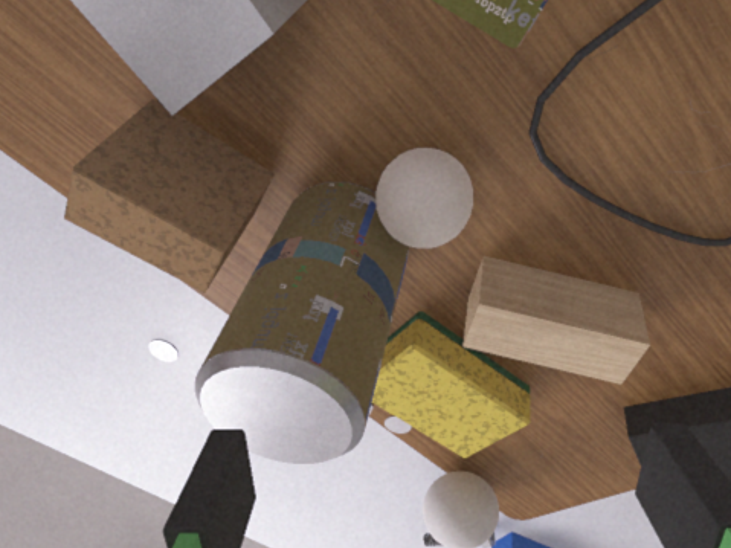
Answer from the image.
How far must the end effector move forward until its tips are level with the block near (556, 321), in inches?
about 4.5 inches
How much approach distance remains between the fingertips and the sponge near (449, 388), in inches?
about 5.8 inches
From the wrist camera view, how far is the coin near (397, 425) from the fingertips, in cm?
about 24.5 centimeters
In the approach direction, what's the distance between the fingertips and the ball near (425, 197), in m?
about 0.104 meters
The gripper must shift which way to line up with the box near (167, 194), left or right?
left
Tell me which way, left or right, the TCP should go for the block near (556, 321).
right
